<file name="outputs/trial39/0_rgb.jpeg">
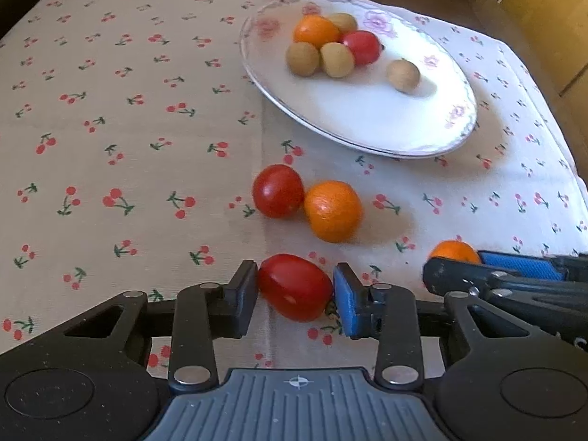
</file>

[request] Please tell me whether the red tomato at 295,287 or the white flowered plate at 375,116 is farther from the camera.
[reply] The white flowered plate
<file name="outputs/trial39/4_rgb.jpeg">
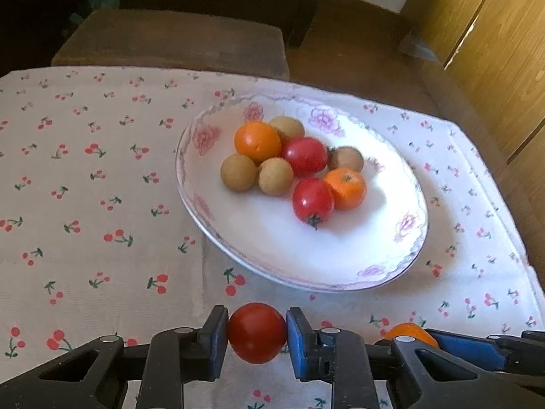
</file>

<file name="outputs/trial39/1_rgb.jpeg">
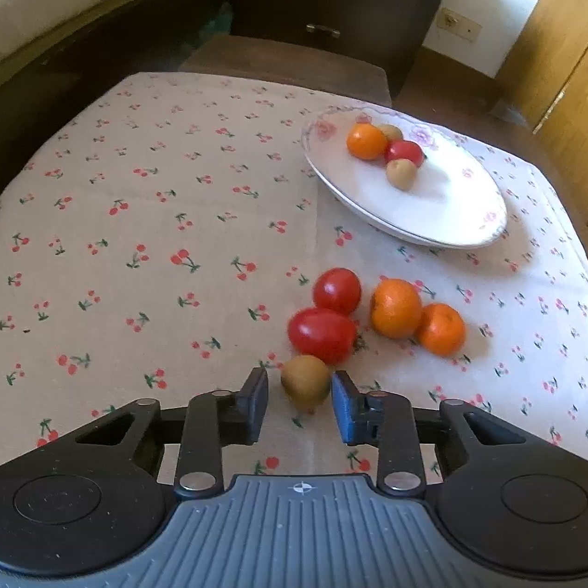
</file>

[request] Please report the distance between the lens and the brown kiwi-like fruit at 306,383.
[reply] Roughly 149 mm
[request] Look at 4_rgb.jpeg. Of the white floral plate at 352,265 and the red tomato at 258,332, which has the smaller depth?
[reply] The red tomato
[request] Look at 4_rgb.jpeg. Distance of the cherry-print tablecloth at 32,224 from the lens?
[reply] Roughly 192 mm
